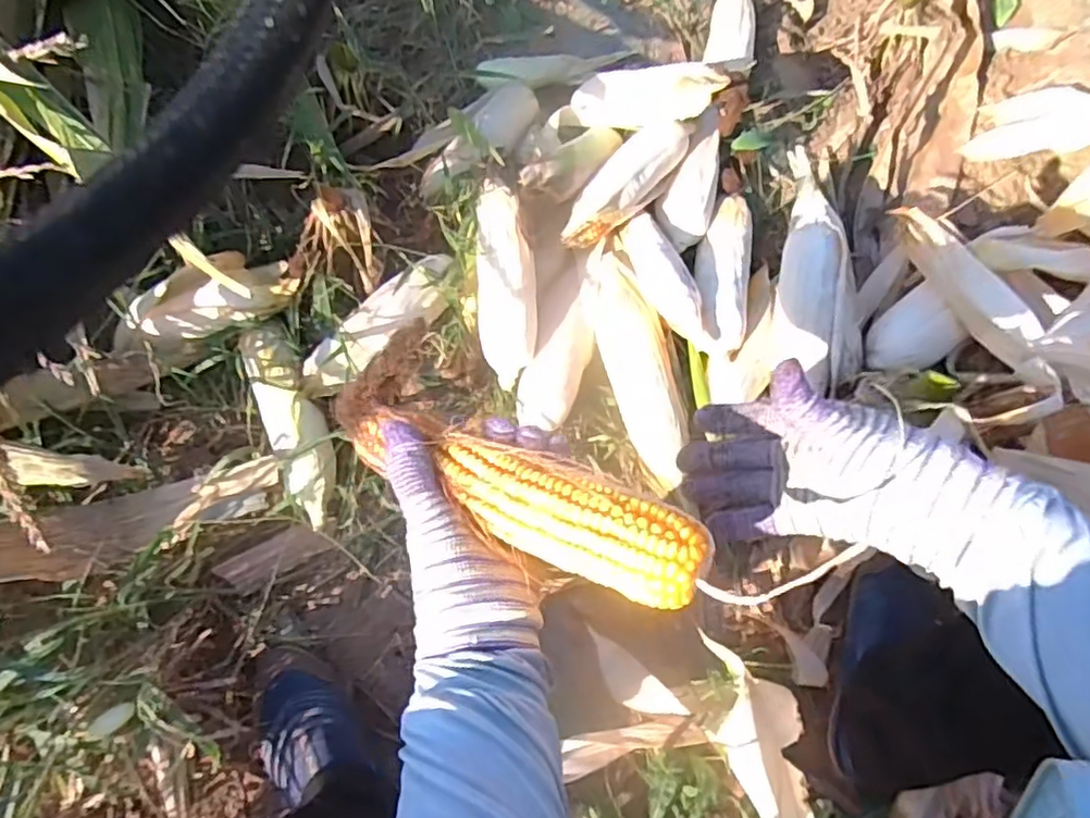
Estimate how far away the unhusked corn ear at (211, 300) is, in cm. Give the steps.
Edge pixels: (129, 325), (287, 266)
Physical size: about 17.7 cm
Apparent size = sqrt((287 - 129)^2 + (325 - 266)^2) = 169 px
Focal length: about 700 px
Depth = focal length * physical size / apparent size = 700 * 17.7 / 169 = 73.3 cm
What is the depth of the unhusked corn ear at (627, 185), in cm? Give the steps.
Edge pixels: (566, 246), (689, 123)
Physical size: about 19.3 cm
Apparent size = sqrt((689 - 566)^2 + (246 - 123)^2) = 174 px
Depth = focal length * physical size / apparent size = 700 * 19.3 / 174 = 77.6 cm
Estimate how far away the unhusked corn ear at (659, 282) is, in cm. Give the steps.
Edge pixels: (628, 222), (709, 352)
Physical size: about 16.7 cm
Apparent size = sqrt((709 - 628)^2 + (352 - 222)^2) = 153 px
Depth = focal length * physical size / apparent size = 700 * 16.7 / 153 = 76.4 cm
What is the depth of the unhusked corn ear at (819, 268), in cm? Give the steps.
Edge pixels: (797, 143), (825, 394)
Physical size: about 27.3 cm
Apparent size = sqrt((825 - 797)^2 + (394 - 143)^2) = 253 px
Depth = focal length * physical size / apparent size = 700 * 27.3 / 253 = 75.5 cm
